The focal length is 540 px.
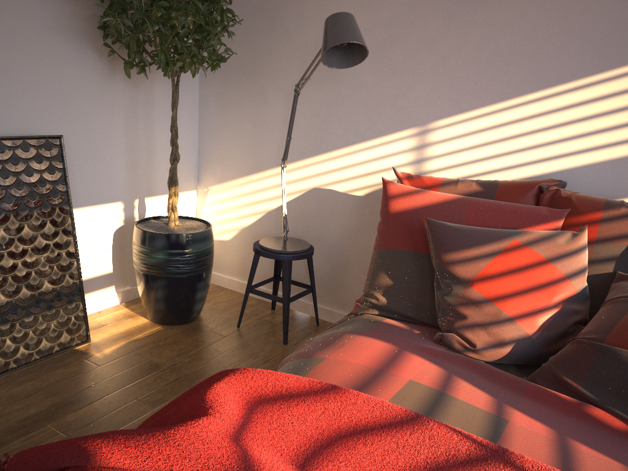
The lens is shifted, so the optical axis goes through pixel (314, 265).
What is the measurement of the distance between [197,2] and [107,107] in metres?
0.86

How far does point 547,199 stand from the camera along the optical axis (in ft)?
7.36

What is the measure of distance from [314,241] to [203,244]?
2.17ft

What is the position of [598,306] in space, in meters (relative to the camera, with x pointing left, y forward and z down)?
(-1.02, 1.96, 0.15)

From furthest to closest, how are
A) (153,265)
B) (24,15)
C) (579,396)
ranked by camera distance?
(153,265)
(24,15)
(579,396)

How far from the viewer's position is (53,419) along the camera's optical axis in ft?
6.98

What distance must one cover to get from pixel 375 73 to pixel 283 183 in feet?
2.42

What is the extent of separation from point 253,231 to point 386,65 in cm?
129

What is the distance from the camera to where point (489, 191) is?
7.63ft

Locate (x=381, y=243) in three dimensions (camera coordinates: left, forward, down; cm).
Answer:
(-27, 220, -9)

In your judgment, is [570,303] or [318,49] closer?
[570,303]

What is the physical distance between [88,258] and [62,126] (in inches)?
28.3

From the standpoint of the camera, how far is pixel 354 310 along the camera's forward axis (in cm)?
217

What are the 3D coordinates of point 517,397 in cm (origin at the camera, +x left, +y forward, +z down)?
(-58, 156, 38)

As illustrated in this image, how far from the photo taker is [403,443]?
116 centimetres

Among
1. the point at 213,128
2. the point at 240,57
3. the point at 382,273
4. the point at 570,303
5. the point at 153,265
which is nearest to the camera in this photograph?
the point at 570,303

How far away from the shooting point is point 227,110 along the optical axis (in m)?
3.31

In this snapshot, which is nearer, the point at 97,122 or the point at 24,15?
the point at 24,15

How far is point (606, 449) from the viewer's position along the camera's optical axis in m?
1.35

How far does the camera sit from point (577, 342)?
1.64 meters

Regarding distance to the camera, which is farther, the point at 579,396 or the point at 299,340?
the point at 299,340

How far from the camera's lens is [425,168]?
2.73 m

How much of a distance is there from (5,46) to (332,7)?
1.55 m
